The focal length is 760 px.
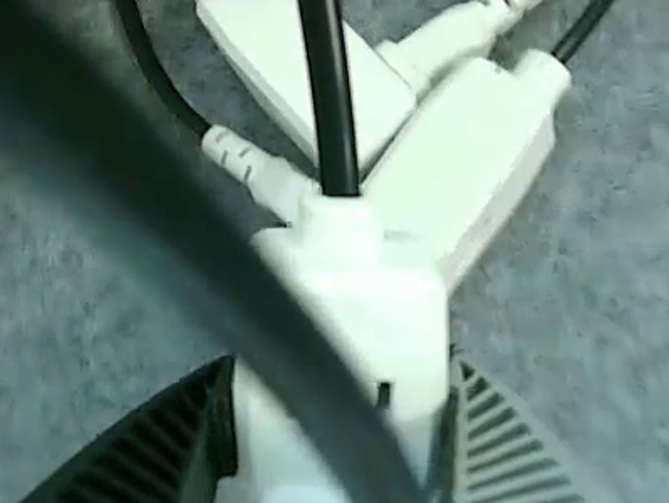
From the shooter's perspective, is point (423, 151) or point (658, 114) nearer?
point (423, 151)

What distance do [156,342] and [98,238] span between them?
0.030 m

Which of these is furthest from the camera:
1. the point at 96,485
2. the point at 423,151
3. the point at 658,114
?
the point at 658,114

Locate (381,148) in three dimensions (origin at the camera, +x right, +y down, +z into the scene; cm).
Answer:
(0.8, -1.8, 13.6)

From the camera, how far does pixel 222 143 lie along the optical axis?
16.3 cm

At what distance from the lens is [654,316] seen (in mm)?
155

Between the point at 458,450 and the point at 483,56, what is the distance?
0.083m

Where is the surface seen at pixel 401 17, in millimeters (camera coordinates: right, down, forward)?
(15, -52, 173)

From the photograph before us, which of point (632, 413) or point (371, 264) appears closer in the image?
point (371, 264)

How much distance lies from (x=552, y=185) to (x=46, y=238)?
0.119 metres

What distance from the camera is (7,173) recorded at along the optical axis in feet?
0.613

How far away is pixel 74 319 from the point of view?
178 millimetres

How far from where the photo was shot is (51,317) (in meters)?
0.180

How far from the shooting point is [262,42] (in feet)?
0.458

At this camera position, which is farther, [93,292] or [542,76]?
[93,292]

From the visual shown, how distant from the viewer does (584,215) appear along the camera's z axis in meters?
0.160

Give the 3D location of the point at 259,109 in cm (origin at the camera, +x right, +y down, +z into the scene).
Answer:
(-1.8, -3.3, 17.6)

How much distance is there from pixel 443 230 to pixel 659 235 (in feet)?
0.174

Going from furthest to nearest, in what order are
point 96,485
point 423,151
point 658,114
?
point 658,114 → point 423,151 → point 96,485

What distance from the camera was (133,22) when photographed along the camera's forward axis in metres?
0.184

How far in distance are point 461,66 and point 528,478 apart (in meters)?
0.075

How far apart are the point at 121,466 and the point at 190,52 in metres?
0.112

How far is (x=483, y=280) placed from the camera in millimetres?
162
